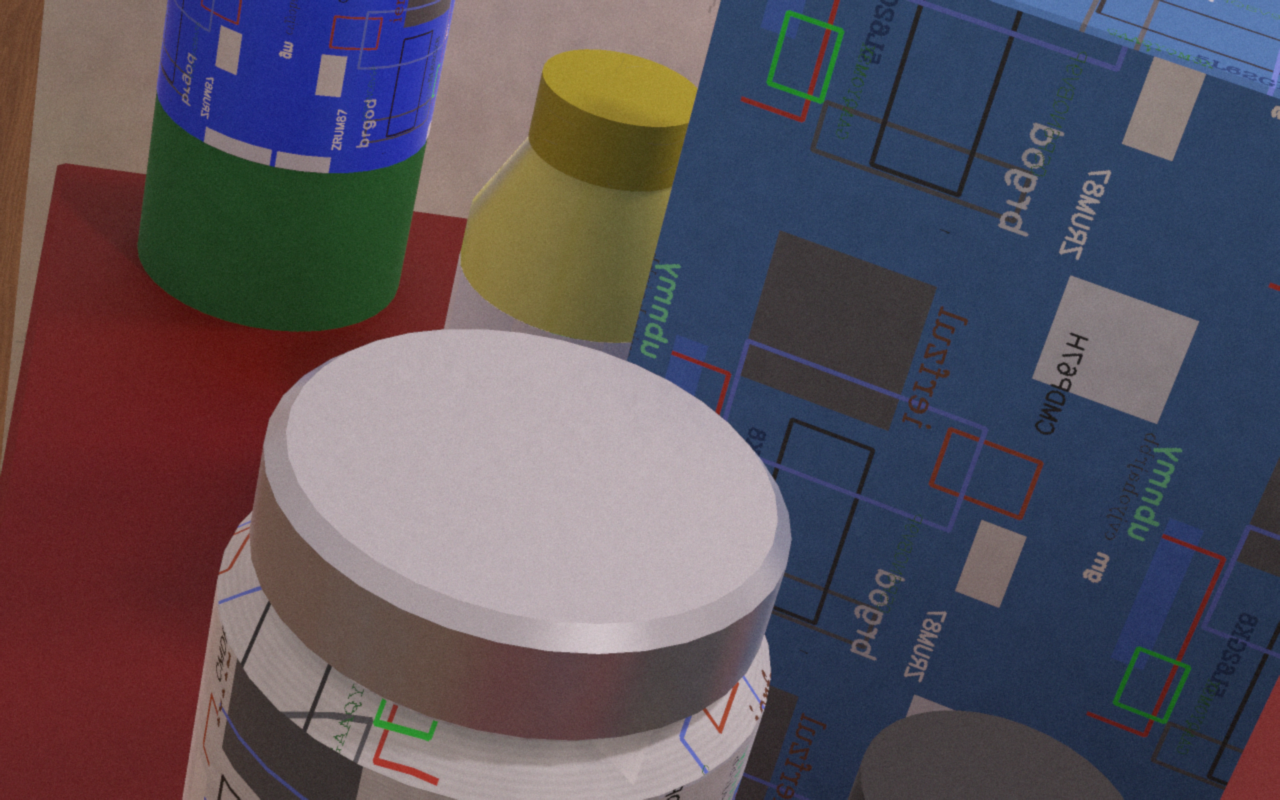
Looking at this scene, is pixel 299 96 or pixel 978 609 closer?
pixel 978 609

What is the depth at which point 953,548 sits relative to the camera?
33.0 cm

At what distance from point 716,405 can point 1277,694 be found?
0.198 meters

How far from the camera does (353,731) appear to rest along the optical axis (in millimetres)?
227

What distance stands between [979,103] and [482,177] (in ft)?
1.185

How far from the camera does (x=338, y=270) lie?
50.5 centimetres

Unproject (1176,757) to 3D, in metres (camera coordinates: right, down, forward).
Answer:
(0.077, 0.052, 0.334)

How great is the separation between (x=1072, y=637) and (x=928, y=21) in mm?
93

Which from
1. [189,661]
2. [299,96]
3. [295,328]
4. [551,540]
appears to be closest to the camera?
[551,540]

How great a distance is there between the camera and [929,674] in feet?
1.120

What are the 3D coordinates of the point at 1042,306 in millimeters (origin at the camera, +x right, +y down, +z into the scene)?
(54, -12, 309)

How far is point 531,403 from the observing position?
0.820ft

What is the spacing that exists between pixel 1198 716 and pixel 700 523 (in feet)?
0.400

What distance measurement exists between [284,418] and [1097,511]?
130 millimetres

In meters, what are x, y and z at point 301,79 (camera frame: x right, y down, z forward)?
(-0.070, -0.066, 0.476)

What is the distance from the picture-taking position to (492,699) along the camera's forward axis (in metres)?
0.221

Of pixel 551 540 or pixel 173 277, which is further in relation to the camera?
pixel 173 277

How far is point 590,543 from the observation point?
0.231m

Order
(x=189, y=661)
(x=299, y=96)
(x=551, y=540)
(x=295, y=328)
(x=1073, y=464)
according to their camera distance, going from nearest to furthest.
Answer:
(x=551, y=540)
(x=1073, y=464)
(x=189, y=661)
(x=299, y=96)
(x=295, y=328)

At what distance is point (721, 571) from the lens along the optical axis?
23.2cm

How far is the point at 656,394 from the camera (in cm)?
25.7

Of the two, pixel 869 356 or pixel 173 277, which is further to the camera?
pixel 173 277

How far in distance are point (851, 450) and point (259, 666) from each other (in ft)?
0.390
